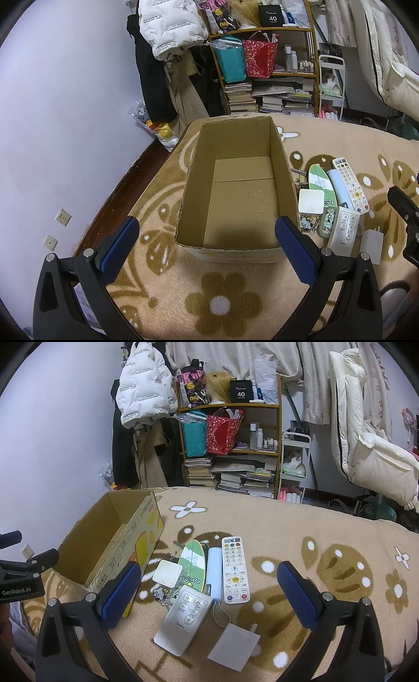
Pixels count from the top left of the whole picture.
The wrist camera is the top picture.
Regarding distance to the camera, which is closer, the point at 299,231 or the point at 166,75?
the point at 299,231

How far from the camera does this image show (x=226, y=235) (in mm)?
259

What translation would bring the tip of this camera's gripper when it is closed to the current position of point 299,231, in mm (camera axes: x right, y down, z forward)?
(54, 1, -51)

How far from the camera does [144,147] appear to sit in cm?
120.8

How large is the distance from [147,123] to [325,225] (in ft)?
3.615

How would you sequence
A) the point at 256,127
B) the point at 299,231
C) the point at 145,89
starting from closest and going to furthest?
the point at 299,231, the point at 256,127, the point at 145,89

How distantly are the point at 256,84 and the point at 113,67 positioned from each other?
3.262 feet

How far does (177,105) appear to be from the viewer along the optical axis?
3.371ft

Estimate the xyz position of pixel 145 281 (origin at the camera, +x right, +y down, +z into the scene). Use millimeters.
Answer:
(-119, 210, 239)

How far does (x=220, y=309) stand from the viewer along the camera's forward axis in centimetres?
17.6

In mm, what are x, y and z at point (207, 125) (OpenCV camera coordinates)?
(0, -91, 316)

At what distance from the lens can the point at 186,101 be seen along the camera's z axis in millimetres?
1028

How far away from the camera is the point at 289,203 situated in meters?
0.193

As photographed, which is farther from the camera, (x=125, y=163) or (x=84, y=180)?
(x=125, y=163)

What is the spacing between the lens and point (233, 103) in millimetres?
1058

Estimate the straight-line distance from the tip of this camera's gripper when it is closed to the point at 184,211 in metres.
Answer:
0.090

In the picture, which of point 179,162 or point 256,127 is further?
point 179,162

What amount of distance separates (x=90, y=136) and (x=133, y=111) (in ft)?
1.137

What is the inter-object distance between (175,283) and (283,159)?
0.880 ft

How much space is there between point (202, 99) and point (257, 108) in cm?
38.7

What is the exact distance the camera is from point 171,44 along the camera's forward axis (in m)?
0.571

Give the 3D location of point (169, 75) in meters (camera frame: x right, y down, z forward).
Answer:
(-0.240, -0.594, 0.862)

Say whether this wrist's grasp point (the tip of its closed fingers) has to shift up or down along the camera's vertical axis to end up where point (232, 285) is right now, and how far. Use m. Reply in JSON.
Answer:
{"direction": "down", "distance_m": 0.142}

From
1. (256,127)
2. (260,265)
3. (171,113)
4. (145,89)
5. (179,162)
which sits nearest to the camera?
(260,265)

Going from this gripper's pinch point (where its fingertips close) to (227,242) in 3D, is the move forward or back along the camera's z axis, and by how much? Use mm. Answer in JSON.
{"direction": "forward", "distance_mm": 120}

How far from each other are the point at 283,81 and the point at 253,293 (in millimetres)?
1134

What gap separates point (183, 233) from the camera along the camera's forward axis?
19.8cm
